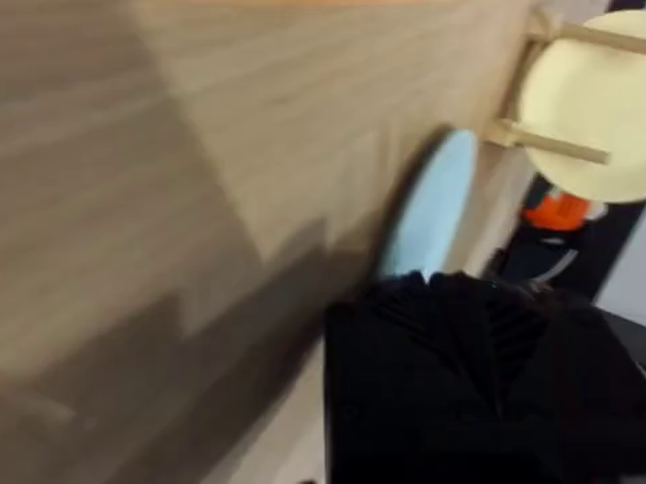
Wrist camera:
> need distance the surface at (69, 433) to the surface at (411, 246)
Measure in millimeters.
165 mm
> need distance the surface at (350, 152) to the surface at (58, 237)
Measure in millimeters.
89 mm
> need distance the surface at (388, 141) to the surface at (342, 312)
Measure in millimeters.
59 mm
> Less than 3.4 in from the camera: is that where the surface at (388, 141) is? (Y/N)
N
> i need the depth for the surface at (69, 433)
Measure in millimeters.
80 mm
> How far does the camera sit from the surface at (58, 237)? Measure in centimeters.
6.5 cm
